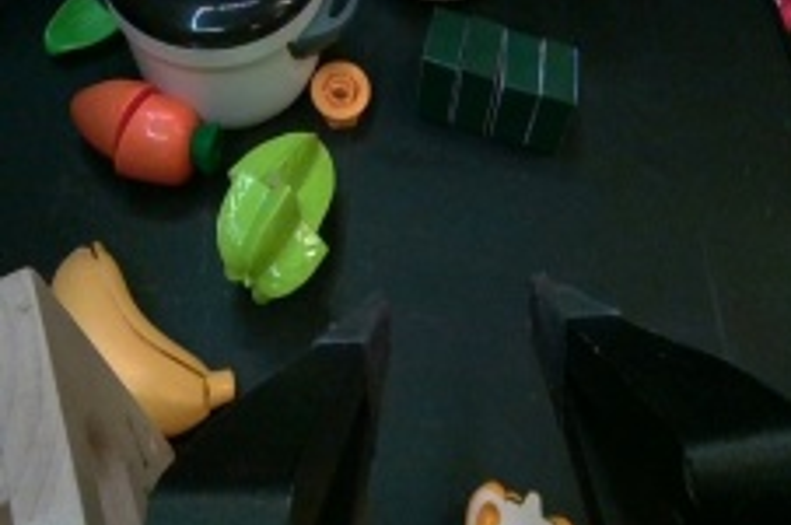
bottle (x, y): can't see any bottle
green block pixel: <502, 78>
